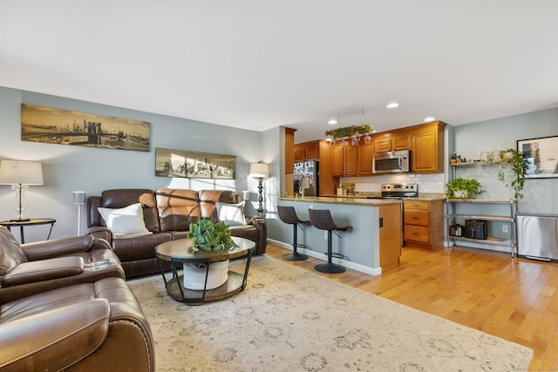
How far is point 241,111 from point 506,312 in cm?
397

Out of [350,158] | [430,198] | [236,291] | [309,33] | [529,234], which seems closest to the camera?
[309,33]

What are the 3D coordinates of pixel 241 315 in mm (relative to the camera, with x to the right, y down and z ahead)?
(-326, 1118, 2219)

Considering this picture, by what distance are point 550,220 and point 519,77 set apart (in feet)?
7.86

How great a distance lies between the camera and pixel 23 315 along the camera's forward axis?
1265 mm

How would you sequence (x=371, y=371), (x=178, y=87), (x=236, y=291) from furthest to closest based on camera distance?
1. (x=178, y=87)
2. (x=236, y=291)
3. (x=371, y=371)

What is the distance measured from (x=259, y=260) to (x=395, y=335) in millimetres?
2310

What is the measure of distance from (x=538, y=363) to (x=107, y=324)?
95.4 inches

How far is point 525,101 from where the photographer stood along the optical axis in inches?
145

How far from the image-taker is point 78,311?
0.88 m

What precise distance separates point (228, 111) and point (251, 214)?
2.19 m

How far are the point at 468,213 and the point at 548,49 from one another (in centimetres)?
339

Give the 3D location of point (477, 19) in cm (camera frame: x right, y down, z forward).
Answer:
(148, -124, 192)

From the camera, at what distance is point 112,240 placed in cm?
297

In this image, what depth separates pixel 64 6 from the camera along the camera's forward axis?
1.80 meters

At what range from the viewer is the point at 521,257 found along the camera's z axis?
4105 mm

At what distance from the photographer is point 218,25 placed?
6.57 ft

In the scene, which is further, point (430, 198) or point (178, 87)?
point (430, 198)

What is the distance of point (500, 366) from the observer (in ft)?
5.21

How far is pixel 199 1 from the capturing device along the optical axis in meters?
1.75

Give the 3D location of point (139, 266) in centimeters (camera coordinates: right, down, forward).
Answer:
(-169, 97, 311)

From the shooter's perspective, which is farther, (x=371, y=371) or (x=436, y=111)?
(x=436, y=111)
